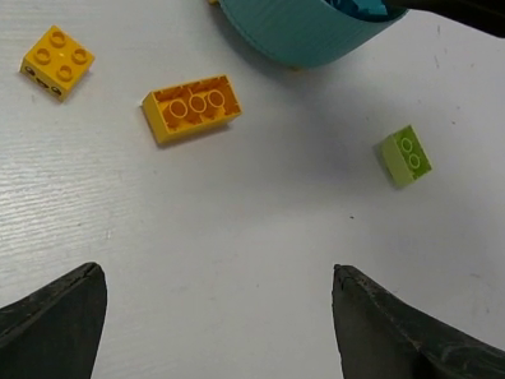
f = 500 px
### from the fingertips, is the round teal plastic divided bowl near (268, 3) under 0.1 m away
no

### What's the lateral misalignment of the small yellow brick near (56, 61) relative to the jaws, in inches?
Probably 4.2 in to the left.

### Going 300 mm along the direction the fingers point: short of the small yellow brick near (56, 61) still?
no

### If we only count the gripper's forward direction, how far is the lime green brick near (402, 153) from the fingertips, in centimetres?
Roughly 25.2 cm.

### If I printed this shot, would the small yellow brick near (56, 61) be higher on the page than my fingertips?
Yes.

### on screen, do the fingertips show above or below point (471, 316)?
In the picture, the fingertips are above point (471, 316).

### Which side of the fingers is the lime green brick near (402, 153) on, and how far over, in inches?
Approximately 6.1 in to the right.

